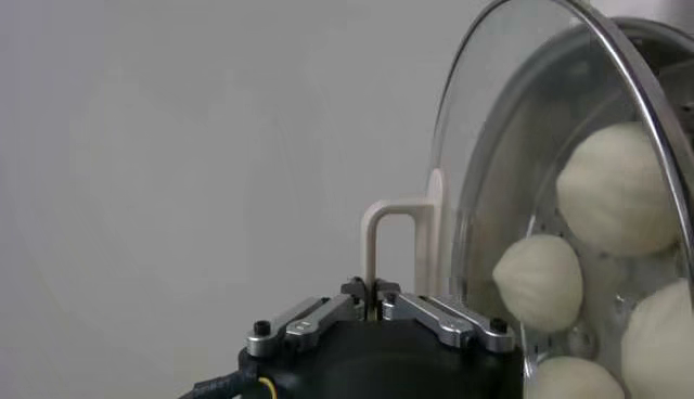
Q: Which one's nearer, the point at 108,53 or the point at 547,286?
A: the point at 547,286
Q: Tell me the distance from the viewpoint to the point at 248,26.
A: approx. 21.0 in
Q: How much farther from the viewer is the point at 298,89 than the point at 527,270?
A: approx. 10.5 in
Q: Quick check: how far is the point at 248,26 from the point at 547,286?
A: approx. 20.4 in
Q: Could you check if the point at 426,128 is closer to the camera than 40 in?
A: yes
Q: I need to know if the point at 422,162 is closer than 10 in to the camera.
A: no
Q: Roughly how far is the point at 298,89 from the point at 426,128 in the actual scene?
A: approx. 8.0 in
